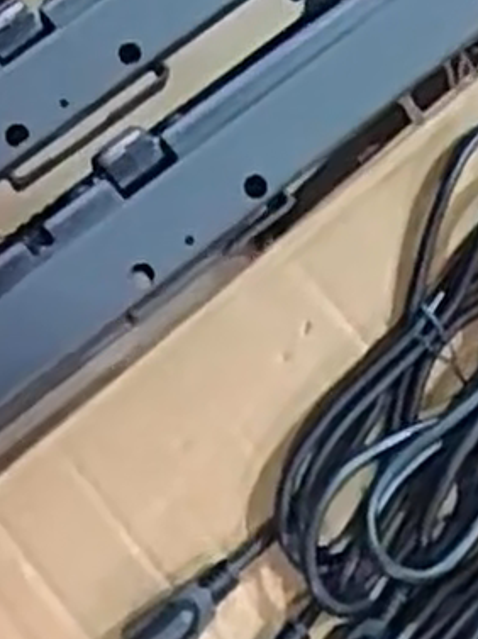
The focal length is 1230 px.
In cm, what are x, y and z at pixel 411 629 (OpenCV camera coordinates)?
(6.9, 12.3, 52.2)

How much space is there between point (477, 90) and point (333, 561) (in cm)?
22.3

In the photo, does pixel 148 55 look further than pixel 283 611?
No

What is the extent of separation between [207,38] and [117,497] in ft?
0.660

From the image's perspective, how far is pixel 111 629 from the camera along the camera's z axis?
1.707 feet

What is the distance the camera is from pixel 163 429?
544 millimetres

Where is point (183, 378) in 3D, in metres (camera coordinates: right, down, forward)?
(-0.024, 0.025, 0.550)

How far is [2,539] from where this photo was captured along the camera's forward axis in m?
0.519

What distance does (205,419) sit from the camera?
54.6 cm

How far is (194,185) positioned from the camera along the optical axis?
1.379ft

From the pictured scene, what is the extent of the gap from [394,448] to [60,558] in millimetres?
146

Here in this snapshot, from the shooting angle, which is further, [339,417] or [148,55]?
[339,417]

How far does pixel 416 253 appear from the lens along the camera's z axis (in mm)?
568

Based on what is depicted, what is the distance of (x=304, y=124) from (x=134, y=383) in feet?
0.548

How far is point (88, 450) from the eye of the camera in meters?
0.538

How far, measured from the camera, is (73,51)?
1.421 feet

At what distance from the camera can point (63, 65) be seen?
0.431 meters

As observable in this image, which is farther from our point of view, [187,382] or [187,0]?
[187,382]

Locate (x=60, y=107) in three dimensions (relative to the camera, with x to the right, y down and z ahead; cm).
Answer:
(-6.3, -7.4, 42.8)

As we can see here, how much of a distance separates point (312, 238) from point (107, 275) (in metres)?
0.170

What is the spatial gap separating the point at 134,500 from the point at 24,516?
46 millimetres
